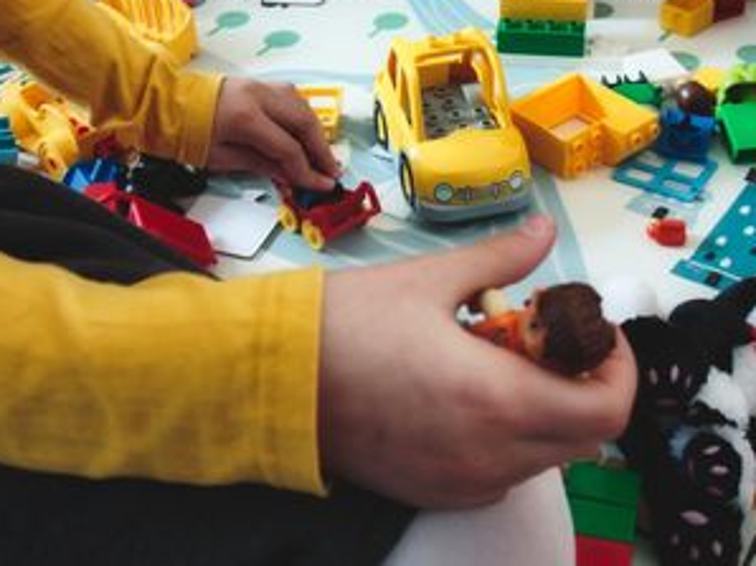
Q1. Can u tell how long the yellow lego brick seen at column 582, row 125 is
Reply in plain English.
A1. Around 3.5 inches, longest side.

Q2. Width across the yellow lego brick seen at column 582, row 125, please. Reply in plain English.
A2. 2.4 inches or so.

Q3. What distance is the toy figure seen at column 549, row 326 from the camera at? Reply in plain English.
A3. It's roughly 21.7 inches from the lens.

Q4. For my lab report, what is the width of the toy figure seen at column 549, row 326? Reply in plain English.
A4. I'd say 1.2 inches.

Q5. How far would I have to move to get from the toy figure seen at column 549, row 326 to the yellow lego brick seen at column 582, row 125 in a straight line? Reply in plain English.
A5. Around 15.9 inches.

